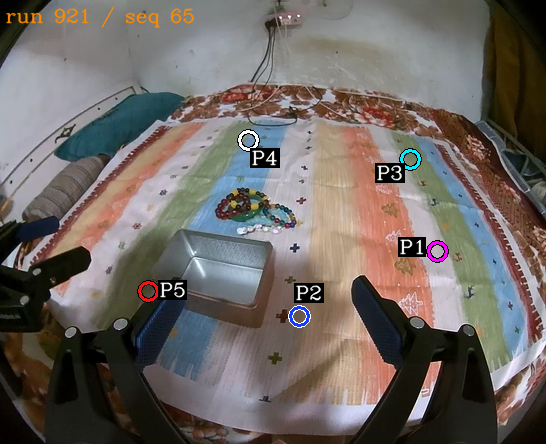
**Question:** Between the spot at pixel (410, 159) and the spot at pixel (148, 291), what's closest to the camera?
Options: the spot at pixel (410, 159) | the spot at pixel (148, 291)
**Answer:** the spot at pixel (148, 291)

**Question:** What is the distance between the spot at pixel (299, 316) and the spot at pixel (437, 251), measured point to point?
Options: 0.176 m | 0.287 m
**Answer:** 0.287 m

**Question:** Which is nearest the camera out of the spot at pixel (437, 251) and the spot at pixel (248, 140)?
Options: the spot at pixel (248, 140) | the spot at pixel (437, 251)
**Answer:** the spot at pixel (437, 251)

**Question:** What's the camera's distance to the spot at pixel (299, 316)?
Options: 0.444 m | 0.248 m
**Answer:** 0.248 m

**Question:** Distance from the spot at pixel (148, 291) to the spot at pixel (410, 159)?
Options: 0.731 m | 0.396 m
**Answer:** 0.731 m

